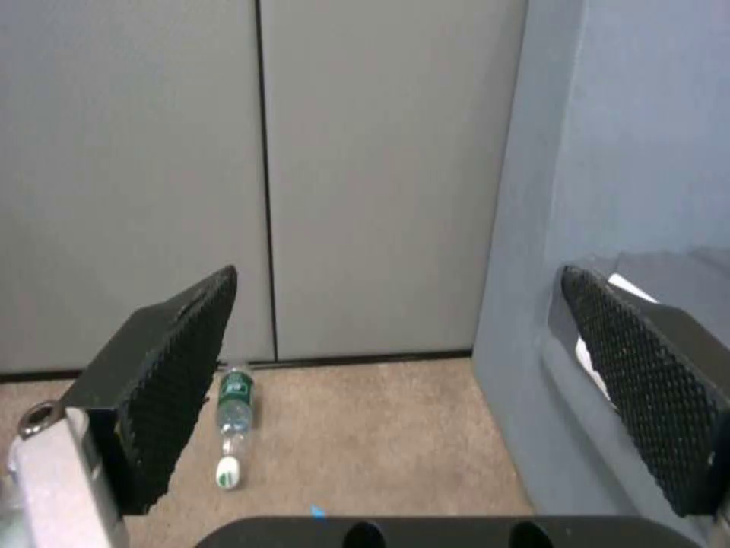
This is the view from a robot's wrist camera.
[INFO] measured depth of the point at (x=139, y=230) (centimetres): 60.1
[INFO] further back: the point at (x=556, y=354) or the point at (x=513, y=185): point at (x=513, y=185)
[INFO] lens-to-point at (x=255, y=488) distance (centimetres): 54.2
